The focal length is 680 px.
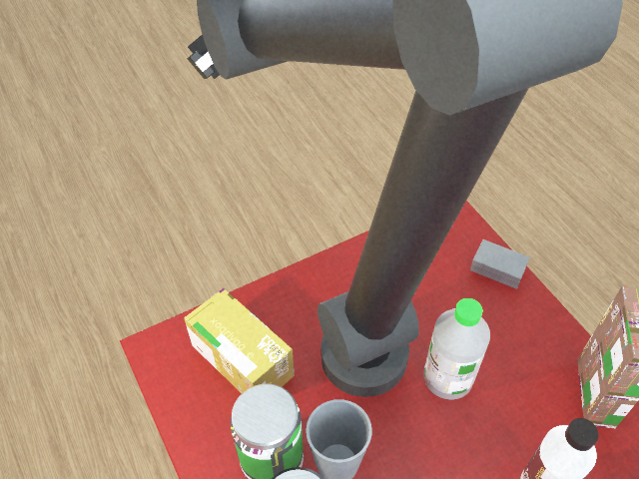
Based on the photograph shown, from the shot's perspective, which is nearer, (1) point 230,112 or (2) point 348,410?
(2) point 348,410

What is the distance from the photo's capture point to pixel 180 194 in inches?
92.00

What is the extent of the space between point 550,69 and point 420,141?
0.363 feet

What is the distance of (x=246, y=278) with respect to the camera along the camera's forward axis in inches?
83.25

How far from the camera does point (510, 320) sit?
0.94 m

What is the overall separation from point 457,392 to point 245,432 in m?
0.29

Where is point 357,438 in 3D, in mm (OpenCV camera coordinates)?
(45, 233, 792)

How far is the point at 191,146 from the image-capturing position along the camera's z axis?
8.146ft

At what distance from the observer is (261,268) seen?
2.14 metres

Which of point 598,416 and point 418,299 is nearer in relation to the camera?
point 598,416

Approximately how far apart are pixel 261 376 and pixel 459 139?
46.8 centimetres

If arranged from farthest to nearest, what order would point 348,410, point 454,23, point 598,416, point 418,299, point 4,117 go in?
point 4,117, point 418,299, point 598,416, point 348,410, point 454,23

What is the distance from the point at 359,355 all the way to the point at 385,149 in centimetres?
175.3

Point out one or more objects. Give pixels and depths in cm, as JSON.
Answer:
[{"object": "bottle", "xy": [564, 452], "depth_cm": 68.8}, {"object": "cup", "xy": [338, 438], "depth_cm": 81.8}, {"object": "block", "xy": [499, 263], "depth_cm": 96.9}]

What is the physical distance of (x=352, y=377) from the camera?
85.0 centimetres

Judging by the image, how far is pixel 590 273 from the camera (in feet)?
6.95

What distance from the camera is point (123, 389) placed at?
188.6cm

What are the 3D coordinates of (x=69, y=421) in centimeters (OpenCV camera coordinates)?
(-66.3, 48.4, 183.0)
